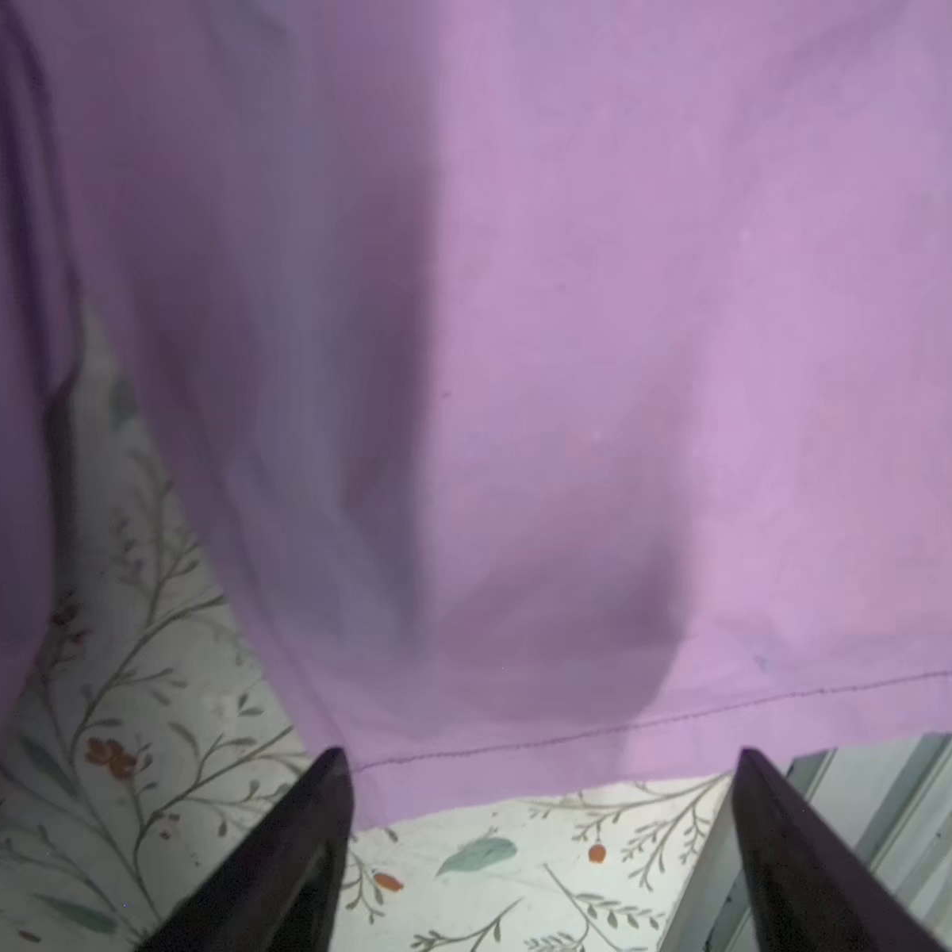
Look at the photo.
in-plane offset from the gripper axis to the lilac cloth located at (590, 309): Right: 0.01 m, up: 0.07 m.
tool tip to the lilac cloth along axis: 0.04 m.
